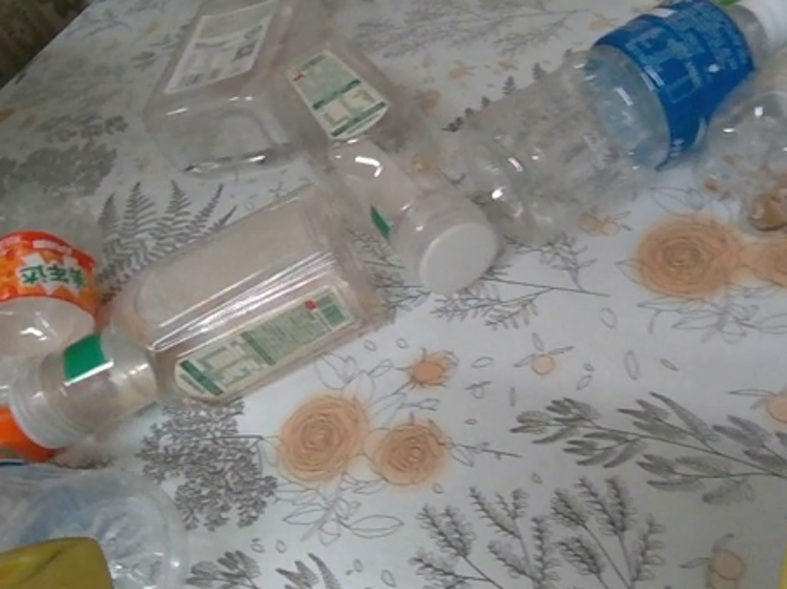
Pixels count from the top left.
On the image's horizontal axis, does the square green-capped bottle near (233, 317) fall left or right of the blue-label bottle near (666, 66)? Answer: left
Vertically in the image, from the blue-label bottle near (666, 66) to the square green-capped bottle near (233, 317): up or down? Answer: down
